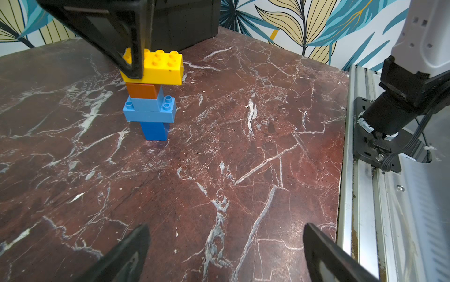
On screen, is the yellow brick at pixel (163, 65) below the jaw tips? No.
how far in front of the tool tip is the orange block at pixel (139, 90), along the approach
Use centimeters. 13.2 centimeters.
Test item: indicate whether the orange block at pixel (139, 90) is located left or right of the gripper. Left.
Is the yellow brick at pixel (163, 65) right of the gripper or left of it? Left.
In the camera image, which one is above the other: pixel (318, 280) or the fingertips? The fingertips.
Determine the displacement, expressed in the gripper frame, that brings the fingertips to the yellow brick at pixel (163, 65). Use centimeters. Left 6.6 centimeters, then up 7.8 centimeters, then forward 12.3 centimeters.
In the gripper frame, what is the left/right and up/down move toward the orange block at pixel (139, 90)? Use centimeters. Left 10.2 centimeters, then up 5.1 centimeters.
